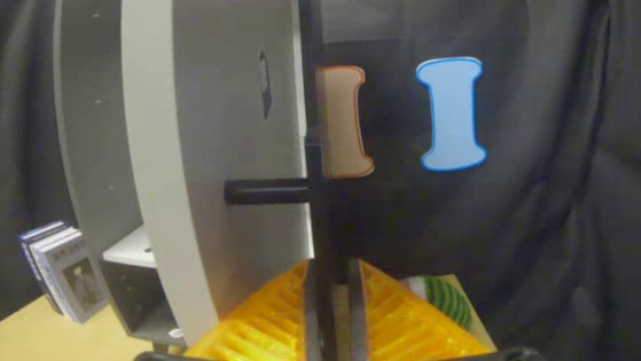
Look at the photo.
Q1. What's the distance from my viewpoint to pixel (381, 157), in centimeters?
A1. 92.1 centimeters

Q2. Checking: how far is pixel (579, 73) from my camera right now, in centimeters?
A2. 71.0 centimeters

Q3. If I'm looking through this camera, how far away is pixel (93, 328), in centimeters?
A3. 73.0 centimeters

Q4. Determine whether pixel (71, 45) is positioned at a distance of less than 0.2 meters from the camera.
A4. no

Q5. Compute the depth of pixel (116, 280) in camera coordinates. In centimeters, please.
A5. 56.6 centimeters

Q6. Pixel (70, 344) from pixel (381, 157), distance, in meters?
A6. 0.943 meters

